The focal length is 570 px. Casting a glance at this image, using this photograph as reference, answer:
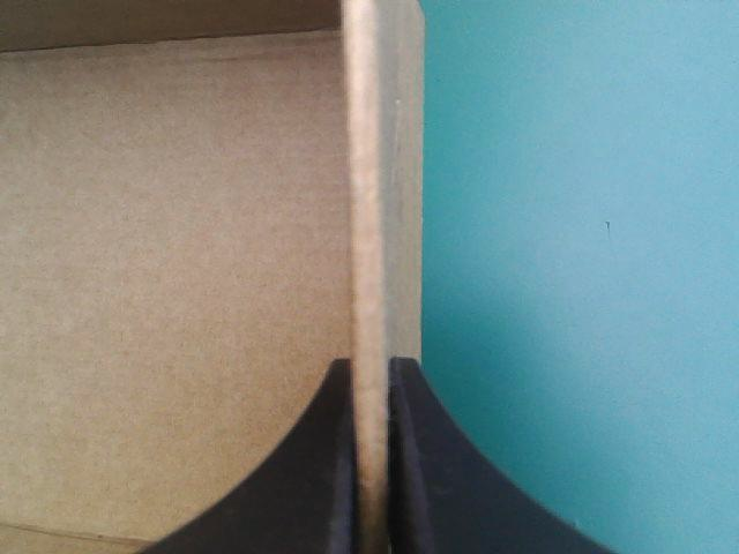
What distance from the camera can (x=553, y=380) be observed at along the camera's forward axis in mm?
329

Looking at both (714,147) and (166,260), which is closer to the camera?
(166,260)

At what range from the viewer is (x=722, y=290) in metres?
0.317

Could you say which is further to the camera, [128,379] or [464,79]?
[464,79]

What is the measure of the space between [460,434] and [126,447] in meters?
0.125

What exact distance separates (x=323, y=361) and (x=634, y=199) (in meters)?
0.253

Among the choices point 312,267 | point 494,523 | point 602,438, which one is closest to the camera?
point 494,523

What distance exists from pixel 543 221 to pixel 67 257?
271mm

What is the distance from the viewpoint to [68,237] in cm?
17.5

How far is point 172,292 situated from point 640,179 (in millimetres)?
291

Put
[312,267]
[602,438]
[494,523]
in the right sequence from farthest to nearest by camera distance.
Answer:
[602,438] → [312,267] → [494,523]

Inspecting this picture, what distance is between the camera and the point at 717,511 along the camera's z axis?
28.5 centimetres

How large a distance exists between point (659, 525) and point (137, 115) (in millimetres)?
305

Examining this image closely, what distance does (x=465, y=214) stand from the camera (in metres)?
0.375

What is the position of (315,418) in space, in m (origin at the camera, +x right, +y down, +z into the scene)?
(-0.008, 0.027, 0.092)

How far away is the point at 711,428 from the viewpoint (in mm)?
298

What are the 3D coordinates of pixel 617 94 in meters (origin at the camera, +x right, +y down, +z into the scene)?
(0.159, -0.100, 0.369)

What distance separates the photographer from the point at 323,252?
0.165 metres

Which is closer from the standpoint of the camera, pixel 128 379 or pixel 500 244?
pixel 128 379

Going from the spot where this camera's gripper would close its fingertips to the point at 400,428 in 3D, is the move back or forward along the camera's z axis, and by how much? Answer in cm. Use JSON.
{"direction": "back", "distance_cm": 3.2}

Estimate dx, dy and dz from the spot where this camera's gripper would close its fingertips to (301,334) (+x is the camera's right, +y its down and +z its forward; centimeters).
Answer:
(-2.1, -0.7, 4.6)

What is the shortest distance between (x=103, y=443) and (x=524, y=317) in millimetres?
244

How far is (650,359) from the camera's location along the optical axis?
31.7 cm

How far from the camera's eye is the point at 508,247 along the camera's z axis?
1.175 ft

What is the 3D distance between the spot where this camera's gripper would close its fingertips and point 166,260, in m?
0.082

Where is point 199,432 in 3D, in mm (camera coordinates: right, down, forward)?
(-51, 55, 172)

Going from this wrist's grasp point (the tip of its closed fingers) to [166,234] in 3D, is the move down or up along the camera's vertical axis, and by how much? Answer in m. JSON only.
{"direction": "up", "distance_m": 0.037}
